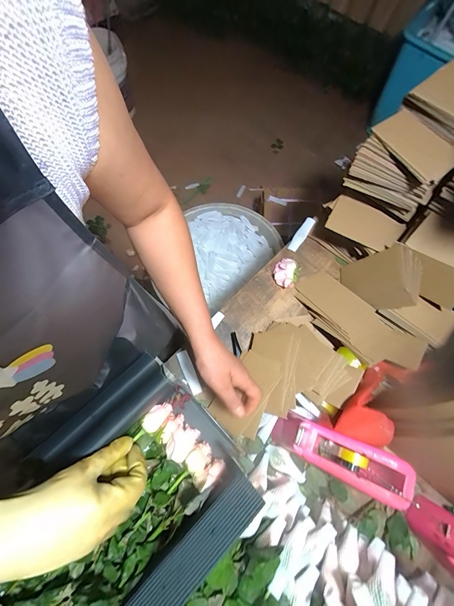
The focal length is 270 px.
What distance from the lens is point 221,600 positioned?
1.090 ft

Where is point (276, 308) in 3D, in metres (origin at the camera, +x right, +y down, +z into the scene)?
(0.109, 0.013, 0.595)

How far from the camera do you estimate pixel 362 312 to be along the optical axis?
56.2cm

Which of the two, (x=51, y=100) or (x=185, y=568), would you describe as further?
(x=185, y=568)

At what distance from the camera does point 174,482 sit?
391 mm

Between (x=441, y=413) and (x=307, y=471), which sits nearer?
(x=441, y=413)

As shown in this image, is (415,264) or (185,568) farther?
(415,264)

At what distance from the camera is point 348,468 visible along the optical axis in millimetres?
430

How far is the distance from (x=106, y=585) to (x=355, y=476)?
0.359 meters

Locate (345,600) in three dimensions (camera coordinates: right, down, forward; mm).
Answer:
(159, 399, 367)

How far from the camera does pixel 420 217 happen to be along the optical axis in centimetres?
52.7

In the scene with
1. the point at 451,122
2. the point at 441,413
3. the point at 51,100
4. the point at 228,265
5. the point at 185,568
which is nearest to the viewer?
the point at 51,100

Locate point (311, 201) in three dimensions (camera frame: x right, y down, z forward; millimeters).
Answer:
(392, -472, 1272)

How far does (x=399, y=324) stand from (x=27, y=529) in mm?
601

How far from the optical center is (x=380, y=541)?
45.3 centimetres

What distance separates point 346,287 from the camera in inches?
23.37

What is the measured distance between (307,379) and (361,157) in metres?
0.426

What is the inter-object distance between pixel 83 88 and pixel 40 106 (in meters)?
0.036

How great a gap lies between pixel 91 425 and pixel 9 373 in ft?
0.912

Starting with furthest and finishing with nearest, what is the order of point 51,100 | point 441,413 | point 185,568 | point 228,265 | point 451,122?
point 228,265 > point 451,122 > point 441,413 > point 185,568 > point 51,100

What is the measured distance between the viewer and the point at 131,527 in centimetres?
37.5

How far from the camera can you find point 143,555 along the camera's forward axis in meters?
0.342

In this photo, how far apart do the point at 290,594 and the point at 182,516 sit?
18.2 centimetres
